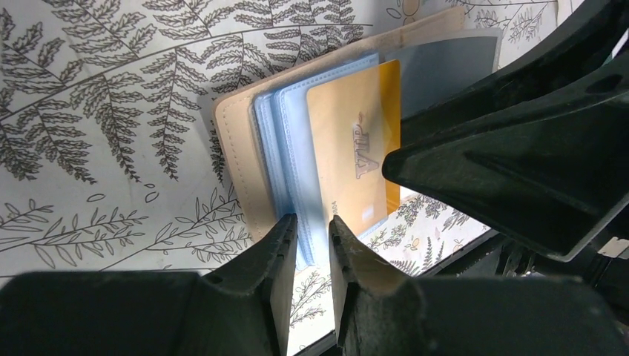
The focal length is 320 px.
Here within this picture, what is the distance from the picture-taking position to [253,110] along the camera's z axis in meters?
0.120

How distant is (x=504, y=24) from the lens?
0.705 ft

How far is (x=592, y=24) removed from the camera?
126 millimetres

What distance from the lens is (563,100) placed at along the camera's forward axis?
10.7 cm

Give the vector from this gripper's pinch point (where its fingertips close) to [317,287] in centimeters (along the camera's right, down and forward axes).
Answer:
(0.3, 4.4, 4.0)

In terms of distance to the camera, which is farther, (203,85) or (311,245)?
(311,245)

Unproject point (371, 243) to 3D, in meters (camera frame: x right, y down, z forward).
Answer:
(0.037, 0.041, 0.208)

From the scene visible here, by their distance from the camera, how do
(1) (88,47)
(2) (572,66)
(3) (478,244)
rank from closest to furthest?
(1) (88,47), (2) (572,66), (3) (478,244)

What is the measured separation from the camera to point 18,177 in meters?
0.091

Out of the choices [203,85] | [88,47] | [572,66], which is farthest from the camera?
[572,66]

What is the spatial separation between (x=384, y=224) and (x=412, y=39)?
0.111 metres

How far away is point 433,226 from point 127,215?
213mm

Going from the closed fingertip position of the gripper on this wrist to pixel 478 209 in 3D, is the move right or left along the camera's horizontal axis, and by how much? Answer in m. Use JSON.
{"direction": "right", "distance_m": 0.071}

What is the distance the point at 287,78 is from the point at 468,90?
0.292 feet

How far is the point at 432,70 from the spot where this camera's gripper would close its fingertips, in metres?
0.111

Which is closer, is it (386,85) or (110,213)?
(110,213)

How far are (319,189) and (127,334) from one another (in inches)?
4.59

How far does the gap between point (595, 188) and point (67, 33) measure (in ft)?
0.589

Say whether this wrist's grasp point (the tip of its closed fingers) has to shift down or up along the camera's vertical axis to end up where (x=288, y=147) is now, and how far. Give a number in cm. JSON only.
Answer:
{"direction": "up", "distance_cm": 3.2}

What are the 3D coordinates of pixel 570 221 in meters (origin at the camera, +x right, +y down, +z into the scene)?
(0.100, 0.016, 0.124)

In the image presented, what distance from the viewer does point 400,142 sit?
0.169 metres

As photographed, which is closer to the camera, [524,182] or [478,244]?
[524,182]

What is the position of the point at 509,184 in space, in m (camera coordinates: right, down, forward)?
(0.079, 0.001, 0.130)

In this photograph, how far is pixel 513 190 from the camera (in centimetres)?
13.1

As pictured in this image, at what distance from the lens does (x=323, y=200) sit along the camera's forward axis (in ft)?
0.488

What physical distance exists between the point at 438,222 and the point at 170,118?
214 millimetres

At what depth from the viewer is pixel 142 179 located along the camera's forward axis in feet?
0.365
